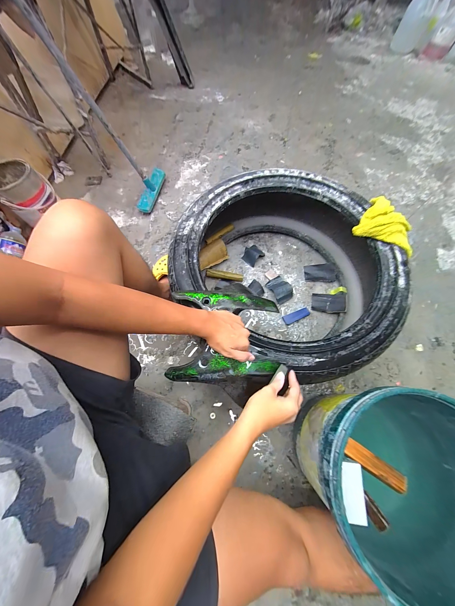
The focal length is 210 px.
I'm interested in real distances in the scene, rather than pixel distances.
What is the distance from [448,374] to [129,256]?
103.3 centimetres

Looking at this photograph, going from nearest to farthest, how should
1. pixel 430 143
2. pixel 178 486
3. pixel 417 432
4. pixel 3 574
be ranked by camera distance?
pixel 3 574, pixel 178 486, pixel 417 432, pixel 430 143

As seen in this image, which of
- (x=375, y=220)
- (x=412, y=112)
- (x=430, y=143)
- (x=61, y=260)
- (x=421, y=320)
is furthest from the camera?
(x=412, y=112)

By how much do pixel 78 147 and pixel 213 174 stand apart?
0.644 meters

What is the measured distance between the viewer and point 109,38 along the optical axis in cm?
114.4

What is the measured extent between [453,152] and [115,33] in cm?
198.1

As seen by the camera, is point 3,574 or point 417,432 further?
point 417,432

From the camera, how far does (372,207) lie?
0.604m

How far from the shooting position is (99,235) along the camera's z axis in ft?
1.061

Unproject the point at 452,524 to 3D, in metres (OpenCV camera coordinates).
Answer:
(0.443, 0.436, 0.409)

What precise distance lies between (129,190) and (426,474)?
4.572 ft

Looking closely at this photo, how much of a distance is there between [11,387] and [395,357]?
0.946 m

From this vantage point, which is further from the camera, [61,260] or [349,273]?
[349,273]

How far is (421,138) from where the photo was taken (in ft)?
3.915

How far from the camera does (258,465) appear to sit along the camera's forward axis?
1.957 ft

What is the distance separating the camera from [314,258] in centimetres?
85.1

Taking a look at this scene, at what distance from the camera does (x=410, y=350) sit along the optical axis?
73.1cm

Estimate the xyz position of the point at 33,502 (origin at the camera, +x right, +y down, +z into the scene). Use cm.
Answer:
(-14.3, 14.7, 15.3)

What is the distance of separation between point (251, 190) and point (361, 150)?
0.931m

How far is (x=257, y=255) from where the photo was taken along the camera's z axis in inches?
32.04

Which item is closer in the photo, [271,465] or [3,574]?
[3,574]

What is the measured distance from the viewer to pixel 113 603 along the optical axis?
18.8 cm

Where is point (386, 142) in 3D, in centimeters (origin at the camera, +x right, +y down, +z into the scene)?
(90.1, -91.3, 118.0)
